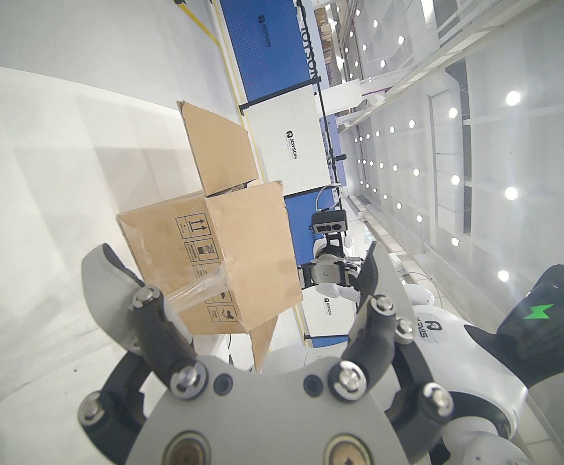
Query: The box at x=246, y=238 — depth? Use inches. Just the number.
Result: 12.4
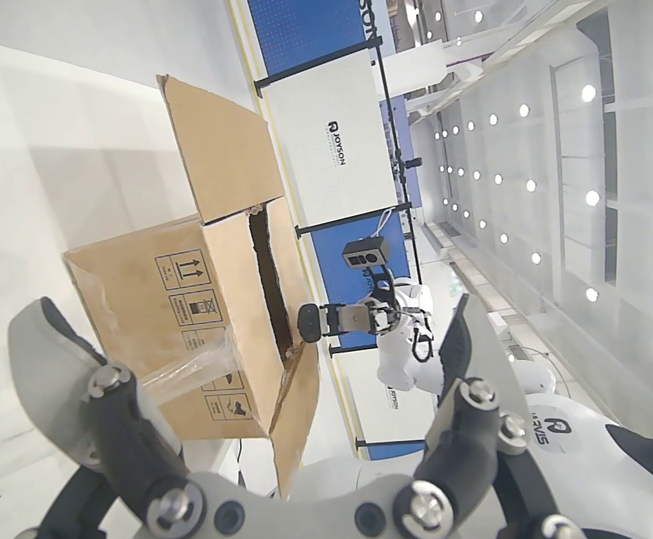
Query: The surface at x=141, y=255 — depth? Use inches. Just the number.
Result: 11.3
